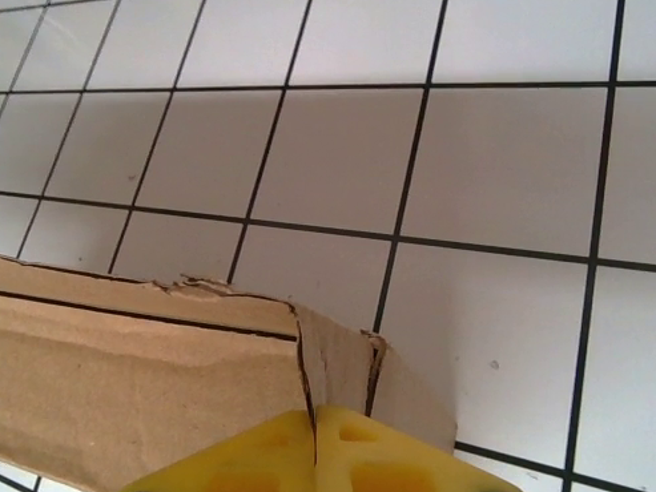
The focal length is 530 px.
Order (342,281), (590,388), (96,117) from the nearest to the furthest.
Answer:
(590,388), (342,281), (96,117)

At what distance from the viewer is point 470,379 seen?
0.859ft

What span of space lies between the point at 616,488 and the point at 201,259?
9.99 inches

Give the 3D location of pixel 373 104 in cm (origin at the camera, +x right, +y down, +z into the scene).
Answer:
(2.8, -9.0, 33.5)

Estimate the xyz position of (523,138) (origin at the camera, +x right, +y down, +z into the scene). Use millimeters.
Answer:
(107, -59, 293)

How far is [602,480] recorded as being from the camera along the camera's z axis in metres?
0.231

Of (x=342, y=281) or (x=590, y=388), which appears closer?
(x=590, y=388)

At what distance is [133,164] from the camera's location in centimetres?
39.2

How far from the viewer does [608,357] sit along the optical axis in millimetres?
245

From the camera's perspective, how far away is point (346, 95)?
0.344 m

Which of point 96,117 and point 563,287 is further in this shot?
point 96,117

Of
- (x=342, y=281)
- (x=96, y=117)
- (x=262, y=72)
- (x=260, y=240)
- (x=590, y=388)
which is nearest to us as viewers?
(x=590, y=388)

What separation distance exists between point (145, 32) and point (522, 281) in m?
0.363

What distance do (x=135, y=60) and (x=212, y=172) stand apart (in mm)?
148

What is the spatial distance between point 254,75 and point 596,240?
0.818ft

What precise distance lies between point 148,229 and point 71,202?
87mm

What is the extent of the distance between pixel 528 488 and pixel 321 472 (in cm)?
20.9

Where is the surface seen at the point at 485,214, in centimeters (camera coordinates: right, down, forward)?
(8.4, -1.7, 28.7)

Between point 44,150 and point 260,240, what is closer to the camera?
point 260,240

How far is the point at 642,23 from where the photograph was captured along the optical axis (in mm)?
291

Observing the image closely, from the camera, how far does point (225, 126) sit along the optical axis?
0.372 metres

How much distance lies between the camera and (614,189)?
10.56 inches

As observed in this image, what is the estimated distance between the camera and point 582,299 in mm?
256
